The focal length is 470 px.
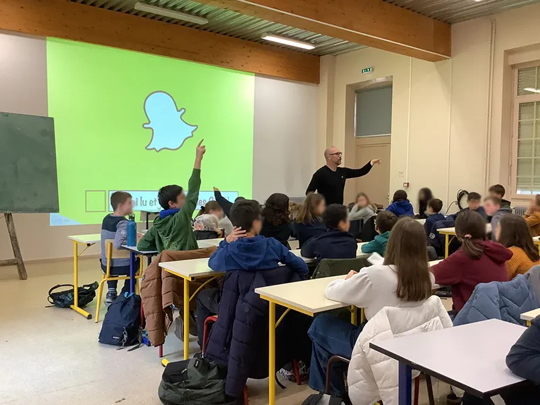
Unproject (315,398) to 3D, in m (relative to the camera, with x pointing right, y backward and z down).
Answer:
(0.20, -2.04, 0.85)

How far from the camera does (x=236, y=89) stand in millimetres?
7676

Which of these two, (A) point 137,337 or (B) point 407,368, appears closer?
(B) point 407,368

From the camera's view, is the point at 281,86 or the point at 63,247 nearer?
the point at 63,247

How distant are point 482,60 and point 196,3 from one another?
3.94 m

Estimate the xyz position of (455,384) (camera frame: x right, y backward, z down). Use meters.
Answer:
(0.49, -1.24, 0.48)

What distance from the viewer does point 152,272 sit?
2.94 meters

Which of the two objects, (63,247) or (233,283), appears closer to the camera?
(233,283)

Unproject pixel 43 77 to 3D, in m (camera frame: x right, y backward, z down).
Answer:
(-2.95, -6.09, -1.62)

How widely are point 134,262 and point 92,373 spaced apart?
1006mm

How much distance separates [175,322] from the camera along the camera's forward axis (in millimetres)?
3227

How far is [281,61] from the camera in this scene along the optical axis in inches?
322

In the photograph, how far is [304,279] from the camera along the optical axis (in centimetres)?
263

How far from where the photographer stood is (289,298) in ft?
6.70

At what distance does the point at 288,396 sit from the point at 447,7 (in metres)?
5.53

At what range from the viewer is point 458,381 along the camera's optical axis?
1237mm

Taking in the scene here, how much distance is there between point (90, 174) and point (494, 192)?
503 cm

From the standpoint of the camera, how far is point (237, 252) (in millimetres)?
2385

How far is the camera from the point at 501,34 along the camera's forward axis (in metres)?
6.17

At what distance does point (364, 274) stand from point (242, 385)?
884 mm

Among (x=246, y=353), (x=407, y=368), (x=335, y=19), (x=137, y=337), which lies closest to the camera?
(x=407, y=368)

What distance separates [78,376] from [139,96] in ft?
15.6

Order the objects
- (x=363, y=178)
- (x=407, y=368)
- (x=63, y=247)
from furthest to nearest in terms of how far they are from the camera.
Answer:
1. (x=363, y=178)
2. (x=63, y=247)
3. (x=407, y=368)
